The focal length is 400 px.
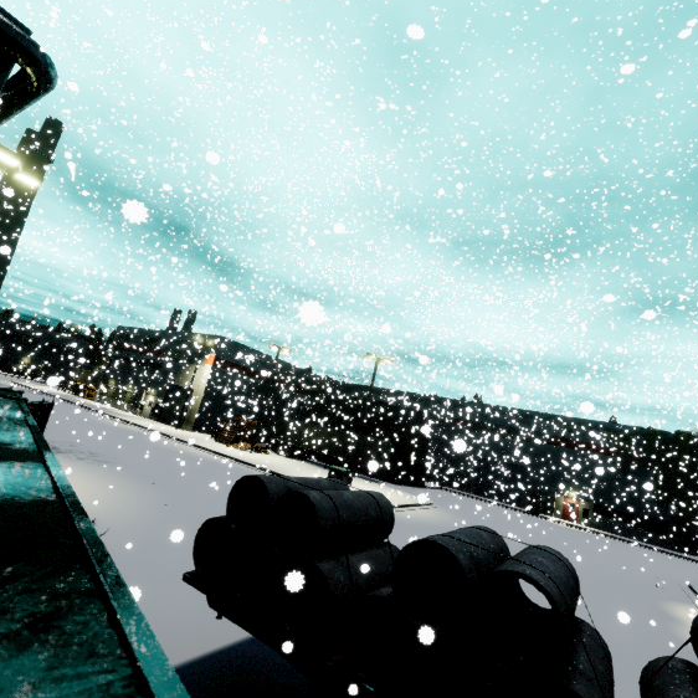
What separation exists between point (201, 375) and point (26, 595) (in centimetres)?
4721

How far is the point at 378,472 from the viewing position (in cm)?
4162

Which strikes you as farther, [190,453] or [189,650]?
[190,453]

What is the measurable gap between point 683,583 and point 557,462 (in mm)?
20849

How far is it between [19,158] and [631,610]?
26.9 m

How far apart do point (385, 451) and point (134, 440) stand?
2196 cm

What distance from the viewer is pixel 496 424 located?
48.1 m

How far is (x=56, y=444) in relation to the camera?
2126cm

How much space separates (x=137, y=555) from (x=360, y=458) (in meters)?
28.1

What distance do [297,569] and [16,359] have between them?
91.4 meters

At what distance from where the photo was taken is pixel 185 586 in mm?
8884

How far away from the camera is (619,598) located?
54.0 feet

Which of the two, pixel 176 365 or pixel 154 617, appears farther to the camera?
pixel 176 365

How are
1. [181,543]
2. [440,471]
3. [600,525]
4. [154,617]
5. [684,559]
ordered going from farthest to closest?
[440,471], [600,525], [684,559], [181,543], [154,617]

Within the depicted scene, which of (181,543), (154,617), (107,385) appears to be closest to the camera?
(154,617)

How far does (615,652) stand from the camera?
10708mm

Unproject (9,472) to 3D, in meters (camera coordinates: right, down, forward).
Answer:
(-1.35, 0.49, 1.61)

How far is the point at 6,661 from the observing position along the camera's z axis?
0.63 m

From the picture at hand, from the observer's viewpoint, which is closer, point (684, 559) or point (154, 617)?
point (154, 617)

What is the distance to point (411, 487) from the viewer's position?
1635 inches

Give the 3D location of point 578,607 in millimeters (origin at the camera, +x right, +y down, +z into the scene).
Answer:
(8027, 9079, 13851)

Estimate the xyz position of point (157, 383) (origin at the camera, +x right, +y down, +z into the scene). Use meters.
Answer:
(-23.53, 4.26, 49.24)

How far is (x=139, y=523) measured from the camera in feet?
40.1
